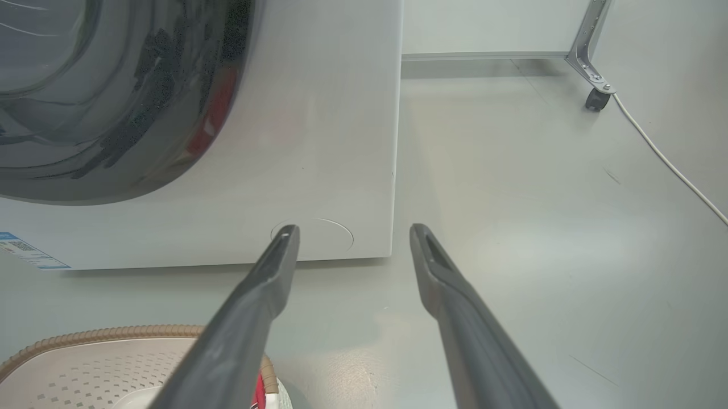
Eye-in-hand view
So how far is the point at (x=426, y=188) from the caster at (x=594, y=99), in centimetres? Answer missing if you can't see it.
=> 53.9 centimetres
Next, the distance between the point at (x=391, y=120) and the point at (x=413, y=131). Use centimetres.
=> 50.4 centimetres
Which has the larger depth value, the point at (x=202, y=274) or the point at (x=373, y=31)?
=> the point at (x=202, y=274)
